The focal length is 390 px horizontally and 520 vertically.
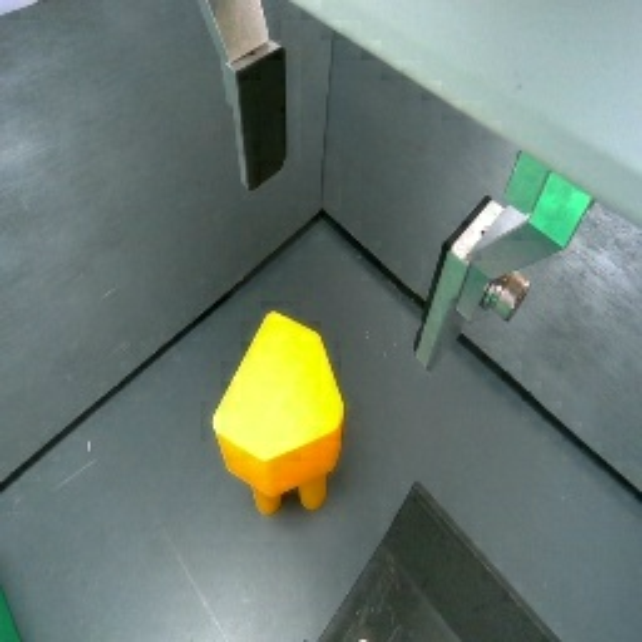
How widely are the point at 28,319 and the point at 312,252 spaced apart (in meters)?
0.238

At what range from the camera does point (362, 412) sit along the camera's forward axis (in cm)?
31.1

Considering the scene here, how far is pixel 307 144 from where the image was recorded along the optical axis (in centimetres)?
39.6

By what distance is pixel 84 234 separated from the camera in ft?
0.971

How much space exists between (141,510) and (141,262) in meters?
0.144

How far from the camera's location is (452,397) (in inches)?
12.53

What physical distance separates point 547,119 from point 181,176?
0.317 metres

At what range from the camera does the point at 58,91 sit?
0.933ft

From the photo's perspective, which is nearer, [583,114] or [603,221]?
[583,114]

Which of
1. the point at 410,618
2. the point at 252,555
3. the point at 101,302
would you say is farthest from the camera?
the point at 101,302

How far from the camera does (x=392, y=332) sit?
348 mm

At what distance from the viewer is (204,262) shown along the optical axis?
0.346 metres

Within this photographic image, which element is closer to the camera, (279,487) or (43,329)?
(279,487)

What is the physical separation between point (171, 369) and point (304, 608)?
0.175 metres

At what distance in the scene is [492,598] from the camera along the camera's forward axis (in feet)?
0.732

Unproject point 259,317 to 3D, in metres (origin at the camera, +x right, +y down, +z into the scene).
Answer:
(-0.048, -0.004, 0.355)

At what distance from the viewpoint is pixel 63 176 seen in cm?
28.7

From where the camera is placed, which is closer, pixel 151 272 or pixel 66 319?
pixel 66 319

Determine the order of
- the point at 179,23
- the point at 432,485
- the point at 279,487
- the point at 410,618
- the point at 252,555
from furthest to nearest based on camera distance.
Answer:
the point at 179,23 > the point at 432,485 > the point at 252,555 > the point at 410,618 > the point at 279,487

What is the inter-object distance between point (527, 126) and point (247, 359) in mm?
170

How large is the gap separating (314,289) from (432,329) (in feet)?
0.836

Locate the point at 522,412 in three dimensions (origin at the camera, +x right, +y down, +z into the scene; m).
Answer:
(0.168, 0.053, 0.312)

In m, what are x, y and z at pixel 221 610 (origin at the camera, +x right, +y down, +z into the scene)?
(-0.058, 0.136, 0.247)
